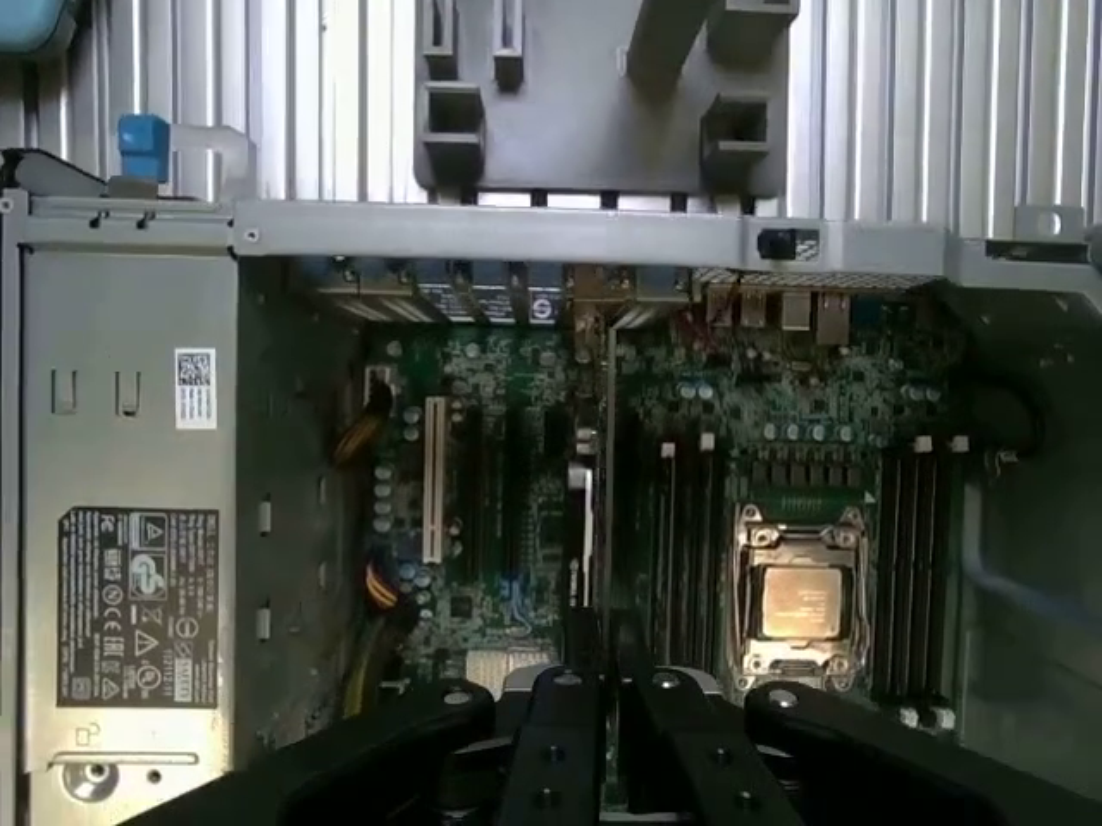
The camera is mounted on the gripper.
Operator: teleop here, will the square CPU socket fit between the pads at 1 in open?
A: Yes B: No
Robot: B
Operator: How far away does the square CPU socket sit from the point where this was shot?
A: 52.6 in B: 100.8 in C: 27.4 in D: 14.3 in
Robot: D
